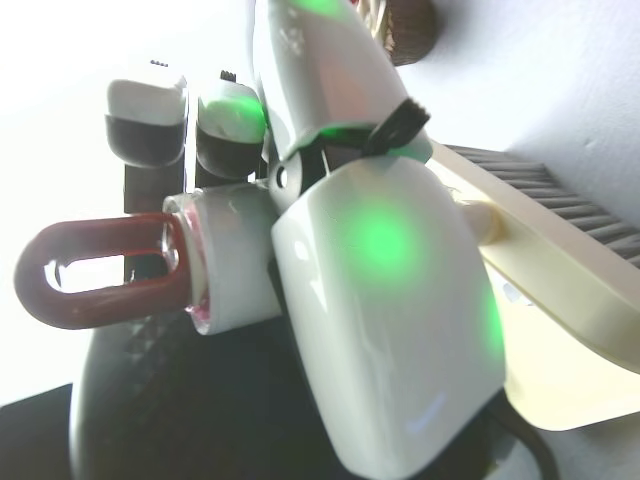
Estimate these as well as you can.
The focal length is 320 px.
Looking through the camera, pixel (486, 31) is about 20.2 centimetres away.
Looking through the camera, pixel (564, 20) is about 16.3 centimetres away.
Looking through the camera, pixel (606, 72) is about 15.3 centimetres away.
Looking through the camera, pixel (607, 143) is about 16.2 centimetres away.
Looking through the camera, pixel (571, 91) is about 17.0 centimetres away.
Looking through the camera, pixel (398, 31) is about 22.2 centimetres away.
